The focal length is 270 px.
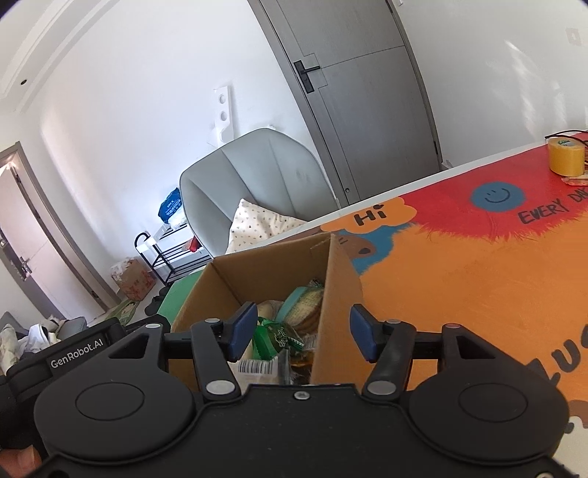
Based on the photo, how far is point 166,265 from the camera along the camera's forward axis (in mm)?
2297

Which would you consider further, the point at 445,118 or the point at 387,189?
the point at 387,189

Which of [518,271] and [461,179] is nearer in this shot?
[518,271]

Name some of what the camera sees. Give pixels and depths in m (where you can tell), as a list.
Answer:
- yellow tape roll (566, 154)
- green packet (276, 338): 0.231 m
- teal-edged biscuit packet (305, 305): 0.262 m

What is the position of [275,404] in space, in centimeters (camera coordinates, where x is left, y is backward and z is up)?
(0.6, -5.2, -3.5)

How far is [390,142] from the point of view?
177.9cm

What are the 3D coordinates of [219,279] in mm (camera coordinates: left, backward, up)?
(99, -321, -44)

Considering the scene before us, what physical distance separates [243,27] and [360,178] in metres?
1.353

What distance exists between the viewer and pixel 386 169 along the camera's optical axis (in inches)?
74.39

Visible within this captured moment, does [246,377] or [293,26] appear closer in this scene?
[246,377]

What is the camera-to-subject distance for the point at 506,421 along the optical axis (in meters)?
0.036

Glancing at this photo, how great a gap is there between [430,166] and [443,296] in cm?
190.7

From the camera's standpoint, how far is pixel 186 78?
150.7 centimetres

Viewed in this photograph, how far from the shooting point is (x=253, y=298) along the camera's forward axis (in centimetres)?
33.4

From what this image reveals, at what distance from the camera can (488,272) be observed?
0.849ft

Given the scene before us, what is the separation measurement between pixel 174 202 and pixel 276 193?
4.325 feet

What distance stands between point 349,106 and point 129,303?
256.5 centimetres

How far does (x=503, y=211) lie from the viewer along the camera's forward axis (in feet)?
1.042
